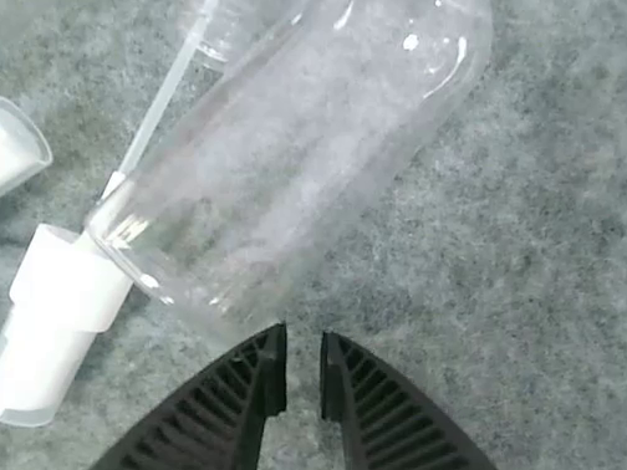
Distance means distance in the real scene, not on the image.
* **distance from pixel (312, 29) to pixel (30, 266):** 4 in
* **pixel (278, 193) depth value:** 6 in
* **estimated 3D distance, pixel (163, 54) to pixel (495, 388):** 5 in
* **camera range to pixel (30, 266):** 5 in
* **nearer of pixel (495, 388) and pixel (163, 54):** pixel (495, 388)
